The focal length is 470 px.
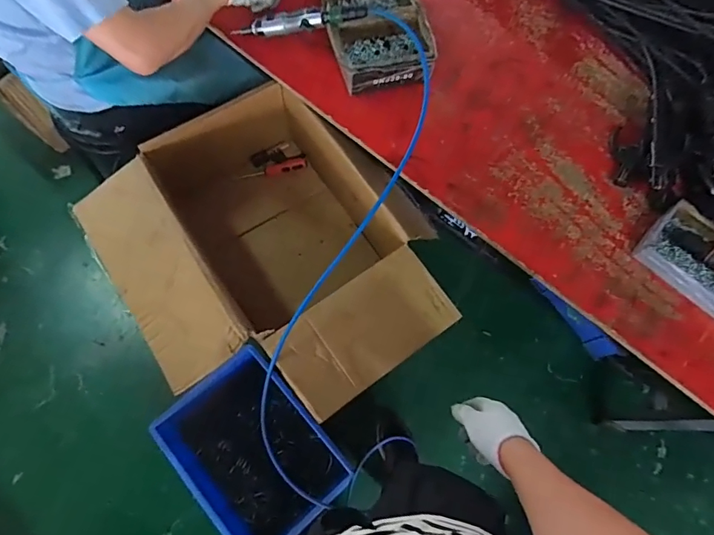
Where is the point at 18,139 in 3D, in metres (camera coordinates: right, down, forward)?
(-1.174, -0.444, 1.630)

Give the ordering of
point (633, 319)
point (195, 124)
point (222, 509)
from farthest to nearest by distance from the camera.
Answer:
point (222, 509) → point (195, 124) → point (633, 319)

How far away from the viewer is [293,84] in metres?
1.003

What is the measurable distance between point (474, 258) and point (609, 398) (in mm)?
576

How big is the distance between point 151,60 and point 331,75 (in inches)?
13.59

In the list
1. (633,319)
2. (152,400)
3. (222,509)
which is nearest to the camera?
(633,319)

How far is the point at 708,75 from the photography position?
0.844 metres

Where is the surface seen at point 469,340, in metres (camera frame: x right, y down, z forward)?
(0.356, 0.231, 1.491)

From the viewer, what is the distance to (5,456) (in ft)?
4.473

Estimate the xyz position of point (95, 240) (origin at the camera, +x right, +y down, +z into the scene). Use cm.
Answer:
(-53.0, -5.5, 95.2)

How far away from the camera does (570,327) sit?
1.505 m

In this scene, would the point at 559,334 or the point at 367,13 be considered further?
the point at 559,334

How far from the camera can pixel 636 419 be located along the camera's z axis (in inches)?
50.72

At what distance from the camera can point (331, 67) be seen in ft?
3.182

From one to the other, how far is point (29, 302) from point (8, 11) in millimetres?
1045

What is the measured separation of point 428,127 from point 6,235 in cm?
150.1

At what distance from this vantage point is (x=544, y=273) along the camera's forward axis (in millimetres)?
819

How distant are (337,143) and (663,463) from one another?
4.458 feet

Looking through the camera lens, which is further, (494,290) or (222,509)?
(494,290)

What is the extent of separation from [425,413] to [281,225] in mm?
765

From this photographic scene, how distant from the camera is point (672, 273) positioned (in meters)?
0.804

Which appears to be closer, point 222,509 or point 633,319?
point 633,319

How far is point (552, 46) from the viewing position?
96.9 centimetres
